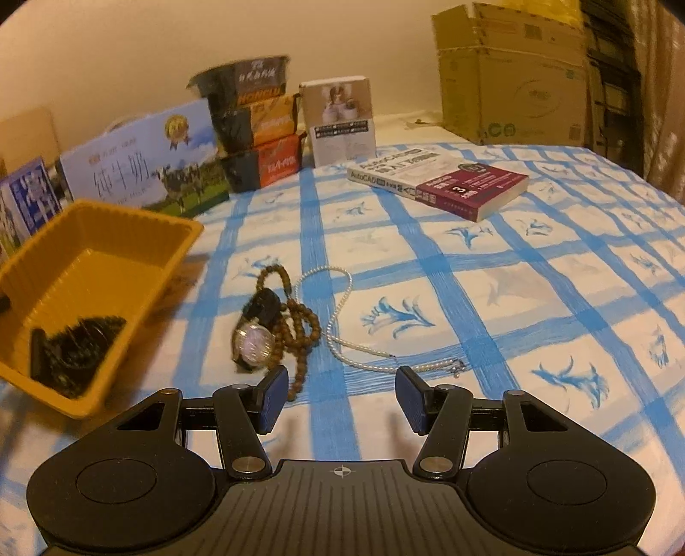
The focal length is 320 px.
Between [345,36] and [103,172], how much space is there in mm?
1067

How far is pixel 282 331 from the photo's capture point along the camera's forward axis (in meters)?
0.264

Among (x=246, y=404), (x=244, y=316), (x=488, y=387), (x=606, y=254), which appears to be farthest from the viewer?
(x=606, y=254)

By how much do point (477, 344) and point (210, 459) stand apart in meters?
0.209

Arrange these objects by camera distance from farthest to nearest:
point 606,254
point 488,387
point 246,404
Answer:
1. point 606,254
2. point 488,387
3. point 246,404

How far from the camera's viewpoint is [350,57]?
99.8cm

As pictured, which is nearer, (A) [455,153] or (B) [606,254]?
(B) [606,254]

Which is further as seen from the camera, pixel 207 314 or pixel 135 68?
pixel 135 68

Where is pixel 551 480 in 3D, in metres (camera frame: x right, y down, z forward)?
(0.041, 0.036, 0.044)

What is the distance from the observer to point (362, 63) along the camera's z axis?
3.324 ft

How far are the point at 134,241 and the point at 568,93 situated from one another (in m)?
1.115

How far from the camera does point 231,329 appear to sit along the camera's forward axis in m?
0.283

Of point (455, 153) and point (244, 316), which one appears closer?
point (244, 316)

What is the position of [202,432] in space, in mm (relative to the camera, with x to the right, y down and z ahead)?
(-91, 90, 181)

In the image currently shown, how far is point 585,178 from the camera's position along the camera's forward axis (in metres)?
0.514

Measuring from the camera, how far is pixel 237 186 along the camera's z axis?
23.01 inches

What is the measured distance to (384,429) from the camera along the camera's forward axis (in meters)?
0.188

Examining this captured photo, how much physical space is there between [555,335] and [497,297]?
0.218 ft

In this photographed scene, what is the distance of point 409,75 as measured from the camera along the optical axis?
3.458 ft

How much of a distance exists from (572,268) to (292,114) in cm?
57.9

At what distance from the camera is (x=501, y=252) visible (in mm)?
326

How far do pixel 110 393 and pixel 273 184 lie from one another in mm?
492

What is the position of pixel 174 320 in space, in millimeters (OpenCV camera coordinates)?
(-176, 26, 302)
